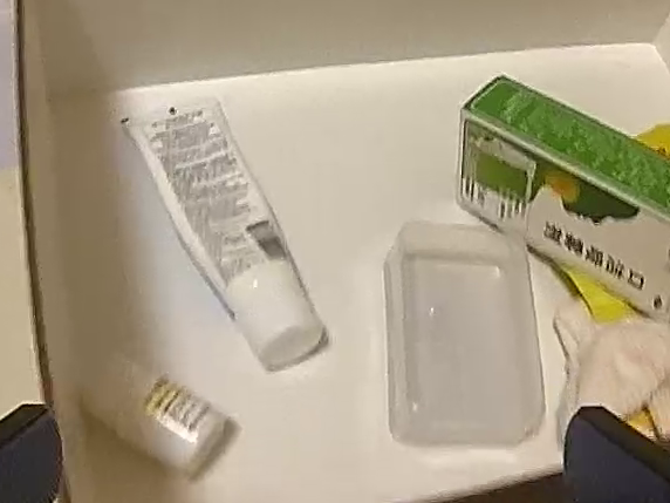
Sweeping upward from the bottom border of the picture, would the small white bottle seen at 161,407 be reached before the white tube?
yes
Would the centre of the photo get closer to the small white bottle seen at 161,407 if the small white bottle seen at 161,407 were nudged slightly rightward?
yes
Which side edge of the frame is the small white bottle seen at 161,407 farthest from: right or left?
right
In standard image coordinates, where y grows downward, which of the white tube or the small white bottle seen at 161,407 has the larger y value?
the small white bottle
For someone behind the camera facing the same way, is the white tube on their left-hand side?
yes
